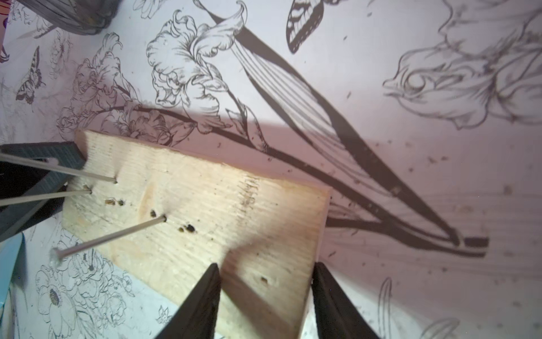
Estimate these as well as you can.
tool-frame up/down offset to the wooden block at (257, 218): Up 3 cm.
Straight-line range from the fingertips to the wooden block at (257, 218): 3 cm.
